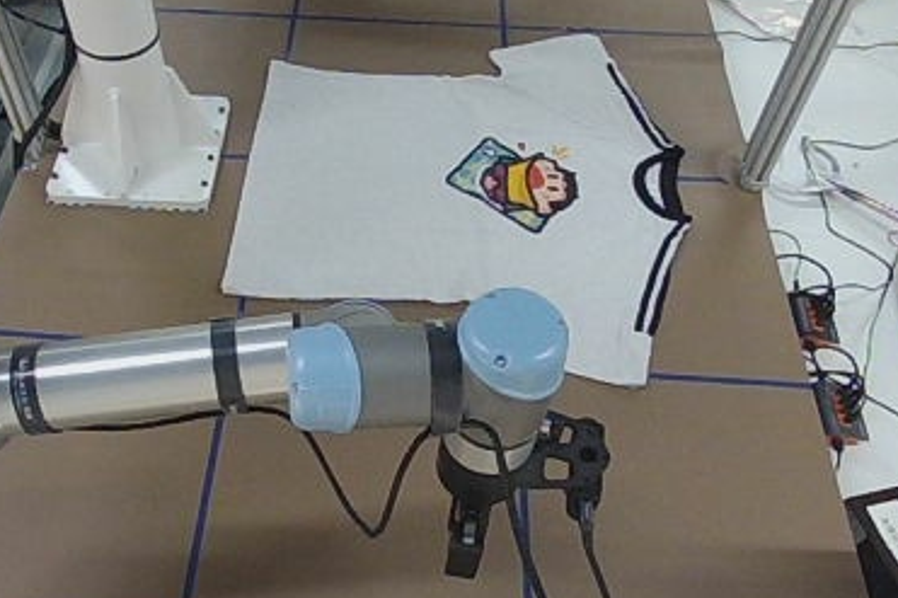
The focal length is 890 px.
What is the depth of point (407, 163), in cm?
147.6
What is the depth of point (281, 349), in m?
0.727
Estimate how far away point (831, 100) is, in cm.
174.3
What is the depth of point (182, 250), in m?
1.359
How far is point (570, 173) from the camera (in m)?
1.455
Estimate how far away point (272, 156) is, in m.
1.477
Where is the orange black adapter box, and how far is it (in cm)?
(812, 311), 138.3 cm
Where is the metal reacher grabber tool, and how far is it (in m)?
(821, 168), 1.620 m
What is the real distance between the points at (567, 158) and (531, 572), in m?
0.744
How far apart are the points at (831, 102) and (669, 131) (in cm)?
46.3
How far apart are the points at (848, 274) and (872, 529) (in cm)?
52.0
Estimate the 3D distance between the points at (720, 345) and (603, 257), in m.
0.213
